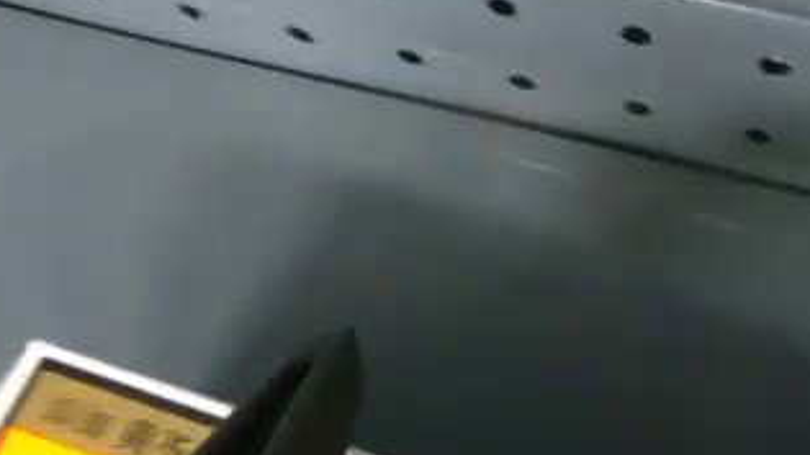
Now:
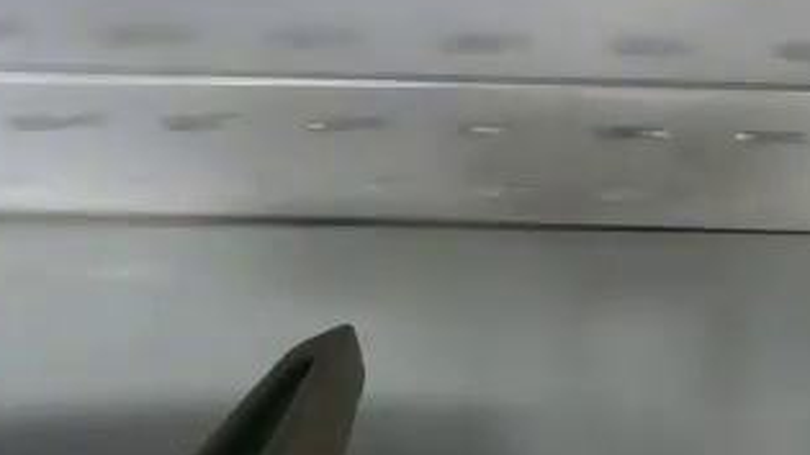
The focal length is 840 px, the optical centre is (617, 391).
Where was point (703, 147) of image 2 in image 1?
out of view
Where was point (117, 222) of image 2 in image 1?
[720, 170]
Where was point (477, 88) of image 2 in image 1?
out of view
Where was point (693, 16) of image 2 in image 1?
out of view
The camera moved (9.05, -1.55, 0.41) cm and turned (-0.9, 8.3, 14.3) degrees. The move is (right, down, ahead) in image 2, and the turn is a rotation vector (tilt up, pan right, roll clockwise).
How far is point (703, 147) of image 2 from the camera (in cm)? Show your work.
Match in image 1: out of view, so can't triangulate
Estimated depth ≈ 15.5 cm
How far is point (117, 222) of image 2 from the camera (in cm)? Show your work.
Match in image 1: (720, 170)
Lens distortion: small
Corrected for the turn = (720, 170) rotated by (0.9, -8.3, -14.3) degrees = (540, 153)
Disparity in x = 540 − 117 = 423 px
Pixels from centre = 540 − 617 = -77 px
Depth = (focal length × move right − pixels from centre × move ahead) / disparity = (840 × 9.05 − (-77) × 0.41) / 423 = (7602 − (-31.57)) / 423 = 7633.57 / 423 = 18.0 cm
